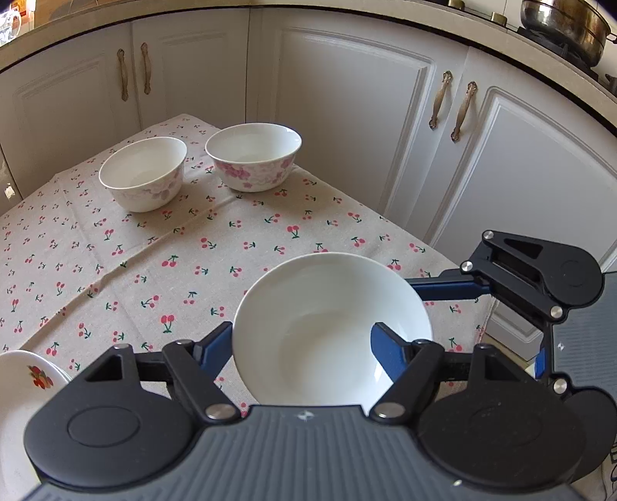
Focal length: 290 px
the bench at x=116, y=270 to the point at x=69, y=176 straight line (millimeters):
265
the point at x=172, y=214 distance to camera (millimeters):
297
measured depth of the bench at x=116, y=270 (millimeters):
235
